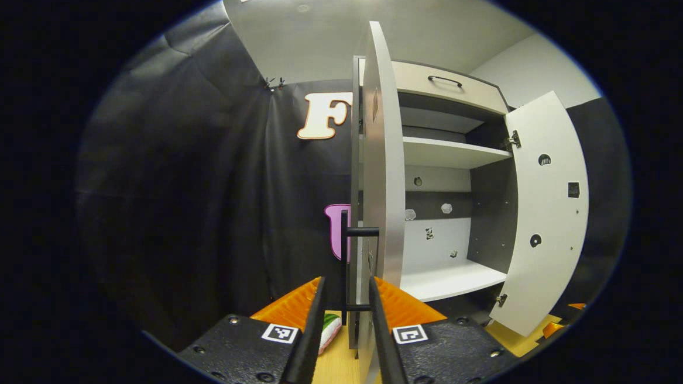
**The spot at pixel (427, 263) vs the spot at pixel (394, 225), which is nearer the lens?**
The spot at pixel (394, 225)

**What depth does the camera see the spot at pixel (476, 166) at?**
About 58.2 cm

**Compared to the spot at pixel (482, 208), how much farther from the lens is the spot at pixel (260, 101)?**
About 16.4 cm

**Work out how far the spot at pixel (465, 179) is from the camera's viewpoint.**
About 64.5 cm

